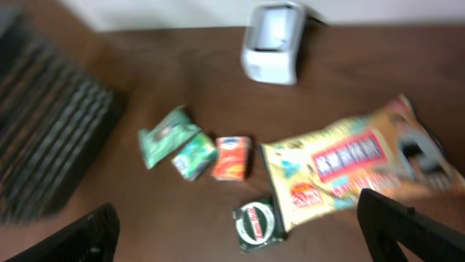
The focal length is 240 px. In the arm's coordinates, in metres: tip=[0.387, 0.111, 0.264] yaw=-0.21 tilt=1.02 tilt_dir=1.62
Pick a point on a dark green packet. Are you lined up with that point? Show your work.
Dark green packet: at (260, 233)
Going straight down, the gripper lands at: (310, 254)
Gap right in the image ≈ -0.060 m
Gap up in the image ≈ 0.025 m
Image right, in the arm's axes = (cos(yaw), sin(yaw)) = (cos(-0.21), sin(-0.21)) = (0.978, -0.208)
Image up, in the arm's axes = (-sin(yaw), cos(yaw)) = (0.208, 0.978)
Move = gap right * image right + gap up * image up = -0.060 * (0.978, -0.208) + 0.025 * (0.208, 0.978) = (-0.053, 0.037) m
New position = tip + move = (0.387, 0.111) + (-0.053, 0.037) = (0.334, 0.148) m
Distance to move = sqrt((-0.053)^2 + 0.037^2) = 0.065 m
Lined up (within 0.02 m)? 0.065 >= 0.02, so no
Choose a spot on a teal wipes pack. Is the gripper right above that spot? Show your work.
Teal wipes pack: at (160, 140)
Going straight down, the gripper lands at: (310, 254)
Gap right in the image ≈ -0.246 m
Gap up in the image ≈ 0.198 m
Image right, in the arm's axes = (cos(yaw), sin(yaw)) = (cos(-0.21), sin(-0.21)) = (0.978, -0.208)
Image up, in the arm's axes = (-sin(yaw), cos(yaw)) = (0.208, 0.978)
Move = gap right * image right + gap up * image up = -0.246 * (0.978, -0.208) + 0.198 * (0.208, 0.978) = (-0.199, 0.245) m
New position = tip + move = (0.387, 0.111) + (-0.199, 0.245) = (0.188, 0.356) m
Distance to move = sqrt((-0.199)^2 + 0.245^2) = 0.316 m
Lined up (within 0.02 m)? 0.316 >= 0.02, so no
